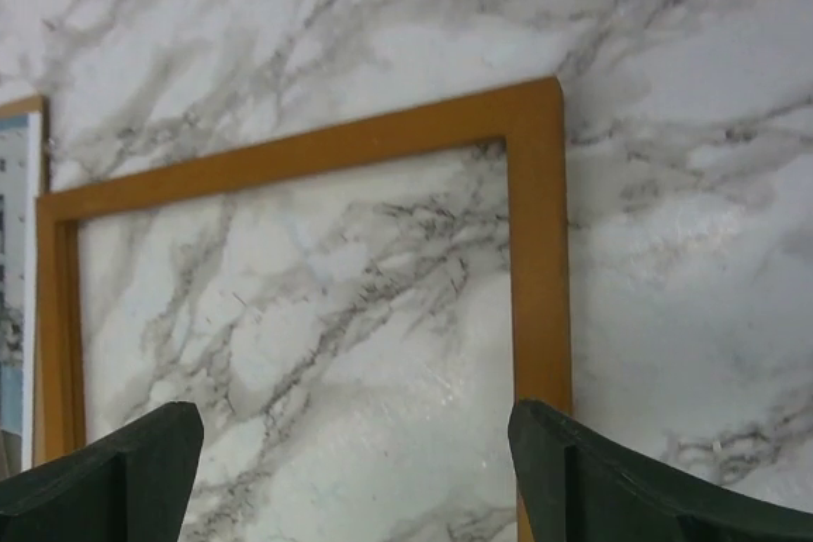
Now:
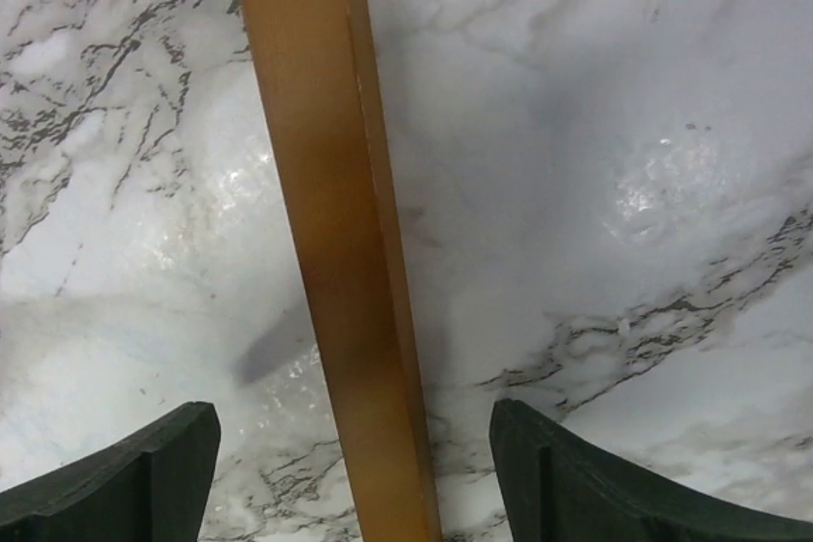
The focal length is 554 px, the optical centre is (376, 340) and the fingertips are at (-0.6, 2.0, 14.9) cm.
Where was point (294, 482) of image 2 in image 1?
[470, 539]
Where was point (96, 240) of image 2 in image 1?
[390, 354]
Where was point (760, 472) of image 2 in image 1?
out of view
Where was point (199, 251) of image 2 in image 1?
[448, 366]
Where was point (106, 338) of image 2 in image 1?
[375, 414]
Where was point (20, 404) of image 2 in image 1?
[304, 453]
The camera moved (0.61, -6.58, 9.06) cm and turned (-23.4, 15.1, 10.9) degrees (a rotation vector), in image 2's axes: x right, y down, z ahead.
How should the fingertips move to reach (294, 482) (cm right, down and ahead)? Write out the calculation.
Match in image 1: (470, 539)
Lens distortion: small
With the camera's turn undone = (470, 539) rotated by (23.4, -15.1, -10.9) degrees = (333, 298)
Parallax in y = 298 − 482 = -184 px
Pixels from centre = 298 − 340 = -42 px
Depth = (focal length × move down − pixels from centre × move ahead) ÷ parallax = (554 × (-6.58) − (-42) × 9.06) ÷ (-184) = (-3645.32 − (-380.52)) ÷ (-184) = -3264.8 ÷ (-184) = 17.7 cm
Right of the camera = (x − centre x) × depth ÷ focal length = (294 − 376) × 17.7 ÷ 554 = -2.6 cm
Down from the camera = (y − centre y) × depth ÷ focal length = (482 − 340) × 17.7 ÷ 554 = 4.5 cm
From the fingertips = (right, down, depth) − fingertips = (-2.6, 4.5, 17.7) − (-0.6, 2.0, 14.9) = (-2.0, 2.5, 2.8) cm
If I closed now, would that point be between the fingertips? no
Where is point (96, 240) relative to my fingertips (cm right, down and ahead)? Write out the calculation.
Match in image 1: (390, 354)
Lens distortion: small
With the camera's turn undone = (390, 354) rotated by (23.4, -15.1, -10.9) degrees = (214, 125)
Parallax in x = 214 − 96 = 118 px
Pixels from centre = 214 − 376 = -162 px
Depth = (focal length × move right − pixels from centre × move ahead) ÷ parallax = (554 × 0.61 − (-162) × 9.06) ÷ 118 = (337.94 − (-1467.72)) ÷ 118 = 1805.66 ÷ 118 = 15.3 cm
Right of the camera = (x − centre x) × depth ÷ focal length = (96 − 376) × 15.3 ÷ 554 = -7.7 cm
Down from the camera = (y − centre y) × depth ÷ focal length = (240 − 340) × 15.3 ÷ 554 = -2.8 cm
From the fingertips = (right, down, depth) − fingertips = (-7.7, -2.8, 15.3) − (-0.6, 2.0, 14.9) = (-7.1, -4.8, 0.4) cm
If I closed now, would that point be between the fingertips? no
